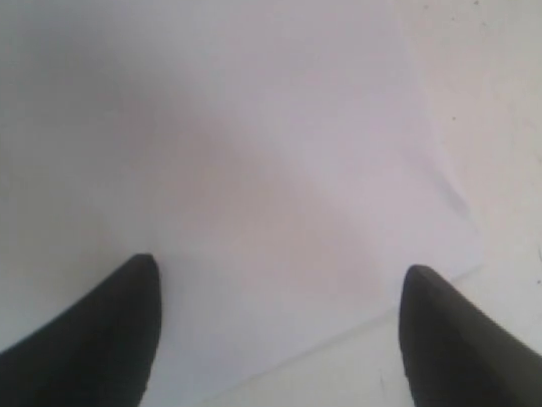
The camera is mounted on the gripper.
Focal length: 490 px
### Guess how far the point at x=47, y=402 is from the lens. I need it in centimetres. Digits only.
6.5

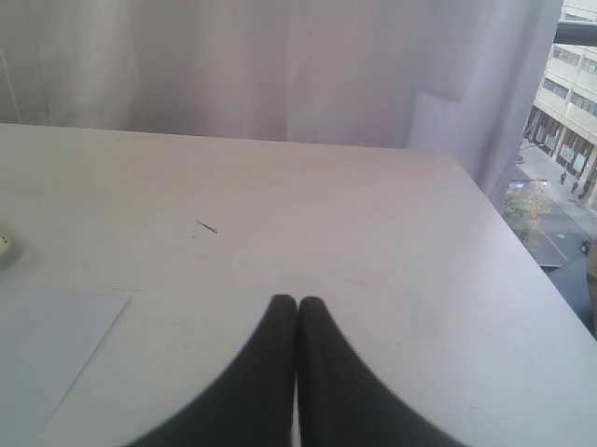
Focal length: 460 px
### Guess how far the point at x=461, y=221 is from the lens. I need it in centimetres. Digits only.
55.9

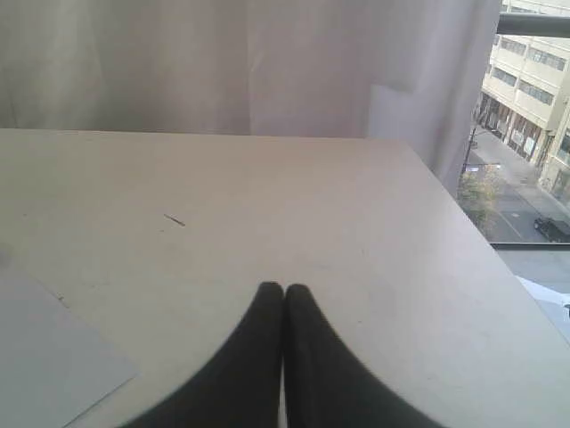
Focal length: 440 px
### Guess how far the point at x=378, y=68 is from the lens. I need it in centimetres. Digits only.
75.6

